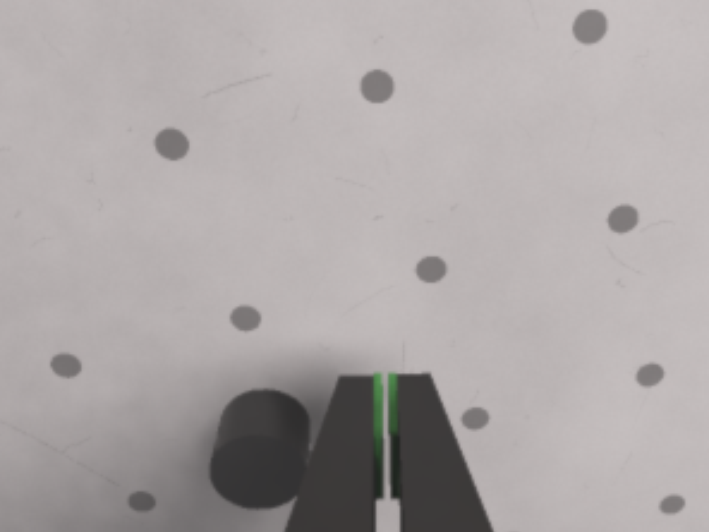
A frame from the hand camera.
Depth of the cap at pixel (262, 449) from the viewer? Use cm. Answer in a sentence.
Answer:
The camera sees the cap at pixel (262, 449) at a depth of 19.0 cm.
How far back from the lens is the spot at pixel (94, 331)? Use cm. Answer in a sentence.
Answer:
The spot at pixel (94, 331) is at a depth of 19.5 cm.
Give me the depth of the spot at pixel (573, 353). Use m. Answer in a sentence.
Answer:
The estimated depth of the spot at pixel (573, 353) from the camera is 0.198 m.
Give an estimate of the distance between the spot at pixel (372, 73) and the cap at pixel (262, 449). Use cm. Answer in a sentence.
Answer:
A straight line from the spot at pixel (372, 73) to the cap at pixel (262, 449) would be 8.6 cm long.
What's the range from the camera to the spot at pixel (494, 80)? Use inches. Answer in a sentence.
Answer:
From where the picture was taken, the spot at pixel (494, 80) is about 6.5 in away.
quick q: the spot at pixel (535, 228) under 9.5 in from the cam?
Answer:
Yes
